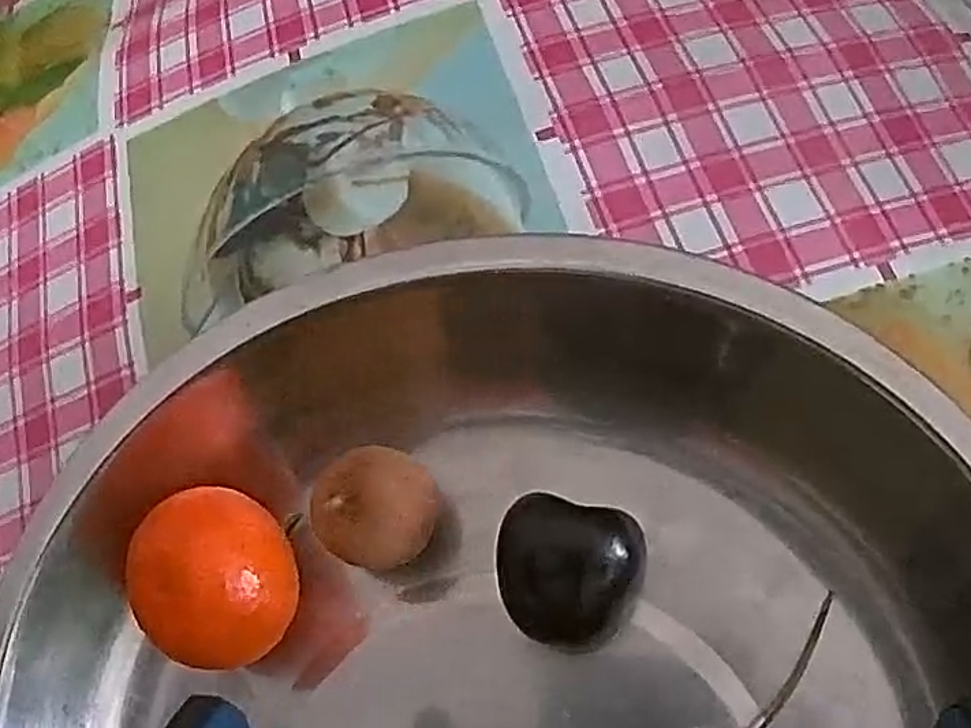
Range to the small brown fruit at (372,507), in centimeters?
Around 15.7 cm.
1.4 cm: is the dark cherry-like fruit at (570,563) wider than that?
yep
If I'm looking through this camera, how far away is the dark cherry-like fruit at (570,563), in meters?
Roughly 0.153 m from the viewpoint.
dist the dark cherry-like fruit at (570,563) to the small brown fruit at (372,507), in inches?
They're about 1.6 in apart.
